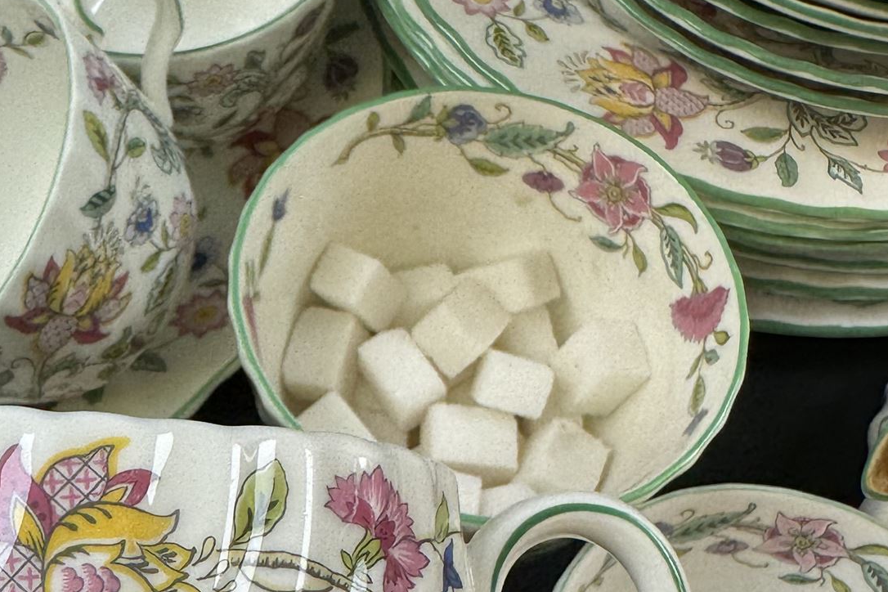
- What's the camera's distance to the small bowl at <496, 215>? Use cm.
= 41.3
- How far does the camera sit from the point at <607, 372>? Use cm.
= 39.5
- Can you tell how far the point at <740, 118> is from the camera? Use cm.
= 40.3
- Quick check: how far is the small bowl at <496, 215> from the point at <607, 372>? Use cm.
= 3.9
